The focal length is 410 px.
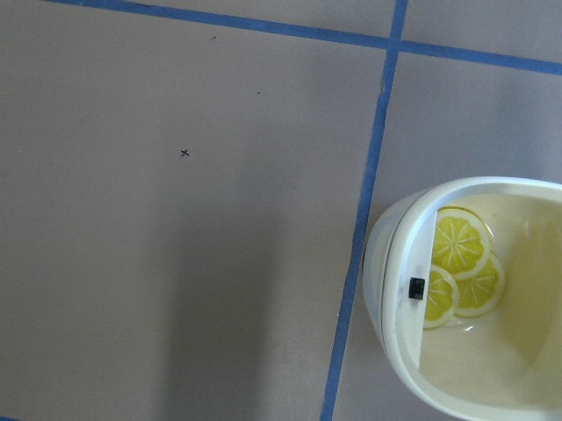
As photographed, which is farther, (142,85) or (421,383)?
(142,85)

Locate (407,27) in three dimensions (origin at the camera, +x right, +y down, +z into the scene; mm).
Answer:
(109, -159, 356)

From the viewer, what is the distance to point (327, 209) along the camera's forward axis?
35.8 centimetres

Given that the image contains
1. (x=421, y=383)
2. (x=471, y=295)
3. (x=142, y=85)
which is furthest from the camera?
(x=142, y=85)

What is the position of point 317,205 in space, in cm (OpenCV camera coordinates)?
(3.1, -0.3, 35.9)

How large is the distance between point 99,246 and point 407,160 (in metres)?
0.29

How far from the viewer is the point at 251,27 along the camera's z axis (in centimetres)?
36.4

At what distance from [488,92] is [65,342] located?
1.442 feet

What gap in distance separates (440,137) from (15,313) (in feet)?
1.37

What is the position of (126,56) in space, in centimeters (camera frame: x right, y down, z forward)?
(-14.2, -14.0, 37.2)

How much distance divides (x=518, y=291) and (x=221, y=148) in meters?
0.28

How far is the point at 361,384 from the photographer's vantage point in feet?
1.16

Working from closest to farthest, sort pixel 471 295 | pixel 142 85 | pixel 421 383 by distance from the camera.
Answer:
pixel 421 383 < pixel 471 295 < pixel 142 85

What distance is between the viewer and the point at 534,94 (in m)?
0.35

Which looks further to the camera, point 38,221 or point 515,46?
point 38,221

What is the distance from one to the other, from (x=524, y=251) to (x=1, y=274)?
1.513ft

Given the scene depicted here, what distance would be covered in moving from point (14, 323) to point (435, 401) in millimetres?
368

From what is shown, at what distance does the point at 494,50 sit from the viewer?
1.148 feet

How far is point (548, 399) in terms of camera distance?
242 mm

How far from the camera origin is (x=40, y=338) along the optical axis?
375mm

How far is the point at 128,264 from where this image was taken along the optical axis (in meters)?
0.37

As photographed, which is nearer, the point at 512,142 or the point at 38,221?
the point at 512,142

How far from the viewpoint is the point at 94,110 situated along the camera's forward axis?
14.70 inches
